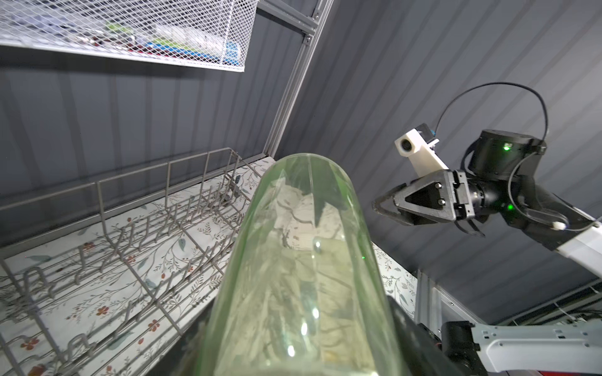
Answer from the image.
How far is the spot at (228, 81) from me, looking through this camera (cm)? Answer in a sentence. From the viewpoint of this photo, the spot at (228, 81) is 53.7 centimetres away.
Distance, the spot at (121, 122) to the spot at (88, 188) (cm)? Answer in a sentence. Measured point to point, the spot at (121, 122) and the spot at (88, 188) are 14.6 centimetres apart.
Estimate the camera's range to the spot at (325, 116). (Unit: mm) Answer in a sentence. Measured from the camera, the spot at (325, 116) is 758 millimetres away.
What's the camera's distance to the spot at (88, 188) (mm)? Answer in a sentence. Along the camera's viewing axis, the spot at (88, 188) is 419 millimetres out.
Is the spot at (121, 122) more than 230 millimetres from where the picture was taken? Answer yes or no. Yes.
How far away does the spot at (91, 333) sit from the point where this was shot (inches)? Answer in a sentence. The range from the camera to the spot at (91, 333) is 12.6 inches.
